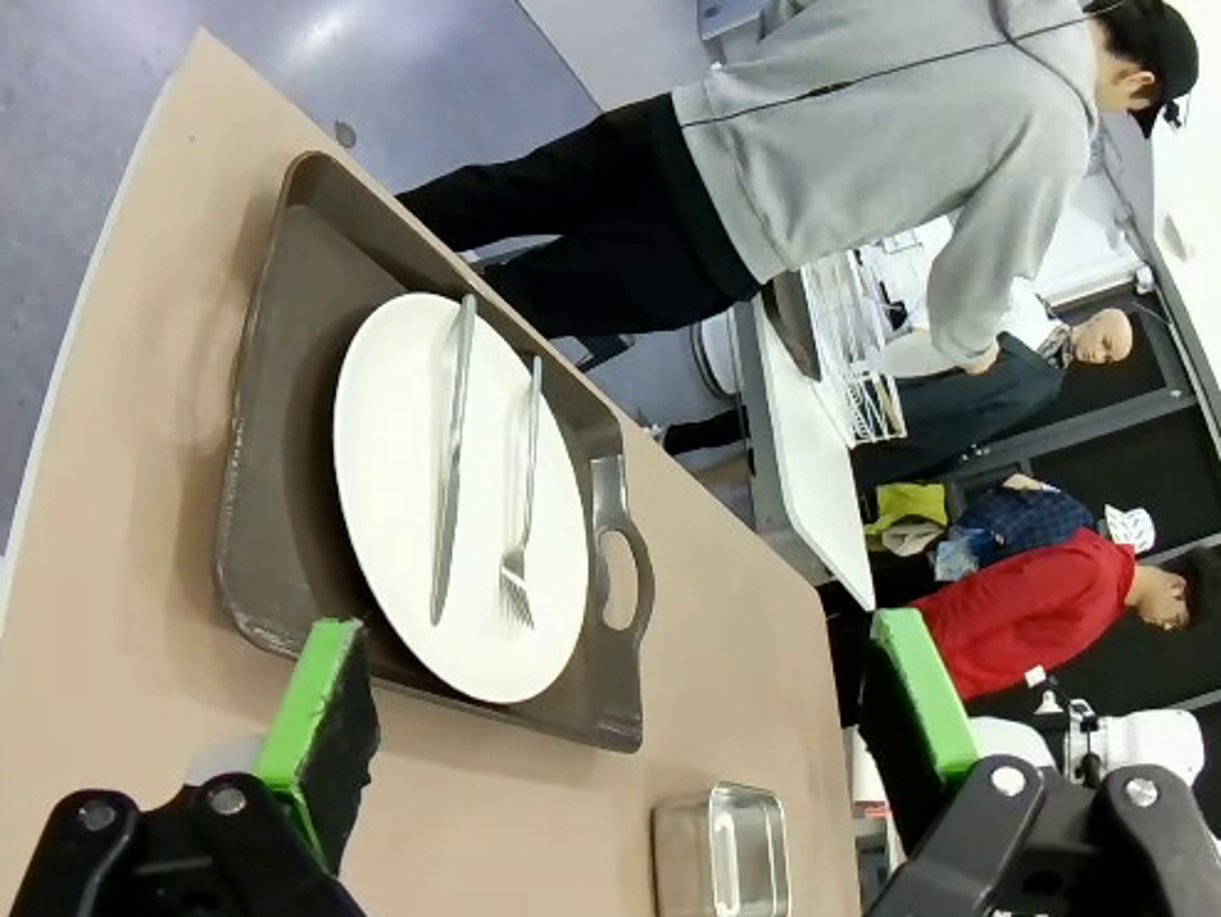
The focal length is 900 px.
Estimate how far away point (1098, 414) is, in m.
4.258
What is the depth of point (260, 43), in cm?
177.4
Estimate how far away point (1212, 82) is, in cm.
306.2
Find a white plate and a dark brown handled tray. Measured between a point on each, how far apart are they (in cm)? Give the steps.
White plate: at (396, 376), depth ≈ 51.2 cm
Dark brown handled tray: at (342, 253), depth ≈ 52.3 cm
Gap across the image ≈ 8.4 cm
Depth gap = 52.3 - 51.2 = 1.1 cm
Straight-line distance = √(gap across the image² + depth gap²) = √(8.4² + 1.1²) = 8.5 cm
